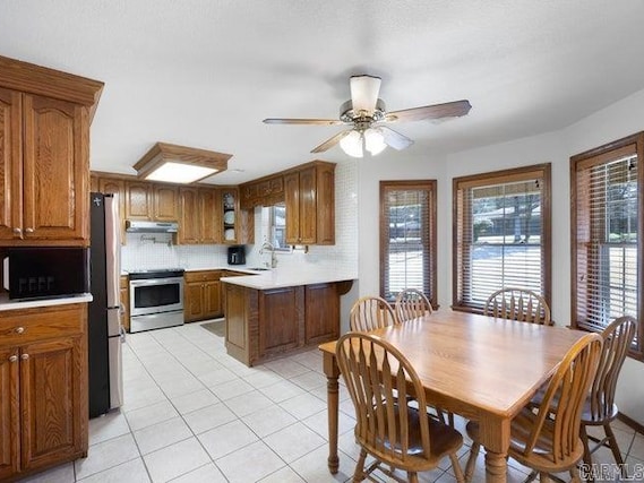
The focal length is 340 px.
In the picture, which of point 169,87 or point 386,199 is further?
point 386,199

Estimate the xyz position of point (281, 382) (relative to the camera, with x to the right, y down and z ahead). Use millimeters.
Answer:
(-376, 1295, 3121)

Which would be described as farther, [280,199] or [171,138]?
[280,199]

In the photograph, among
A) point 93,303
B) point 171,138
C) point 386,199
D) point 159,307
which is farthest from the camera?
point 159,307

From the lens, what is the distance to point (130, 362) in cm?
363

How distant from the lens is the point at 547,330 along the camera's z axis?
2.28m

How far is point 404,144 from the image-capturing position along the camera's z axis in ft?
8.05

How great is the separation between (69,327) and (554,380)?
2.44 metres

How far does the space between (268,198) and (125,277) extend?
2.28 m

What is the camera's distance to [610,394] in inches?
70.4

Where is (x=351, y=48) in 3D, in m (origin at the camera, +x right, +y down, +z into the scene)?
(0.15, -0.97, 1.72)

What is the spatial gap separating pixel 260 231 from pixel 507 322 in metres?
4.22

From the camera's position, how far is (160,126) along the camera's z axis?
285cm

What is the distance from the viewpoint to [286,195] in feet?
15.4

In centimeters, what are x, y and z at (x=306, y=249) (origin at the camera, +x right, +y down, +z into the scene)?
(-23, 11, 478)

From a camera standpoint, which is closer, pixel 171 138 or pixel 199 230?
pixel 171 138

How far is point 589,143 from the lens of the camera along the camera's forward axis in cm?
284

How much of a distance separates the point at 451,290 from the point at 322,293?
59.6 inches

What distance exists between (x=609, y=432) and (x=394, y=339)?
1215mm

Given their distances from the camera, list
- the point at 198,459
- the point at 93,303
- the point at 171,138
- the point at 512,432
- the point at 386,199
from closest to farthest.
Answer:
1. the point at 512,432
2. the point at 198,459
3. the point at 93,303
4. the point at 171,138
5. the point at 386,199

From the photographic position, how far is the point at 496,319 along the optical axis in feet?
8.59

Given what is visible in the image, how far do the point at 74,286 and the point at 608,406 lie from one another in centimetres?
305

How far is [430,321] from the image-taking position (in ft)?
8.31
